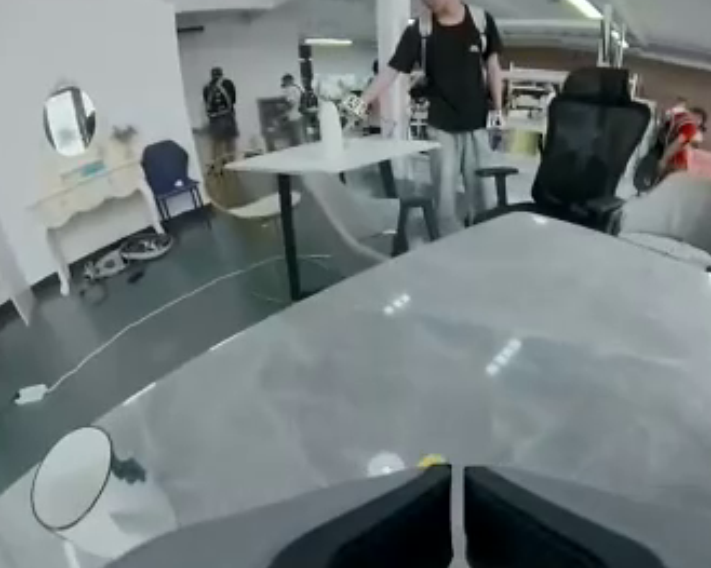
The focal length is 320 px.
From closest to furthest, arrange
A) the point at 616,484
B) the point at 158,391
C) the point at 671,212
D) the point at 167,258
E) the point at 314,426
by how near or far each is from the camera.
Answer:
the point at 616,484 → the point at 314,426 → the point at 158,391 → the point at 671,212 → the point at 167,258

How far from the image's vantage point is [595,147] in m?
1.086

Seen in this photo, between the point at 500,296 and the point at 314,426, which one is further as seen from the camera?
the point at 500,296

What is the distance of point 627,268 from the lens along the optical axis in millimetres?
414

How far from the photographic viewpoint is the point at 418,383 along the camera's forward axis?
1.033ft

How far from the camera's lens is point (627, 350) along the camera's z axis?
28.0cm

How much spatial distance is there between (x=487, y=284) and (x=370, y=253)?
13.90 inches

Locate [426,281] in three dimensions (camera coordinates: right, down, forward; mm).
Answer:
(102, -4, 467)

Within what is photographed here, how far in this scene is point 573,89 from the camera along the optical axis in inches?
44.66

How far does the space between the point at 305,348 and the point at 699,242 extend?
1.335 metres

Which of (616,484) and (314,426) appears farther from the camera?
(314,426)

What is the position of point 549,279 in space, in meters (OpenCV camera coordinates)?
(0.285, -0.010, 0.424)

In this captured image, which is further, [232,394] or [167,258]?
[167,258]

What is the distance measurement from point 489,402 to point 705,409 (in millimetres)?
237

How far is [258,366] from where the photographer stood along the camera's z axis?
377 mm

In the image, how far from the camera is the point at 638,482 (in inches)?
6.60

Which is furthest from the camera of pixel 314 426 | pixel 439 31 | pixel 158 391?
pixel 439 31

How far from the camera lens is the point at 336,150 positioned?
117.9cm

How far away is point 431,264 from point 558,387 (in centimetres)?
28.7

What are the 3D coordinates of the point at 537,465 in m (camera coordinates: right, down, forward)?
(0.140, 0.151, 0.213)

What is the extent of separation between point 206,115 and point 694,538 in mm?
6437

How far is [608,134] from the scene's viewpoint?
1024mm

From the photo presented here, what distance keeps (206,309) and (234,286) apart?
0.827 ft
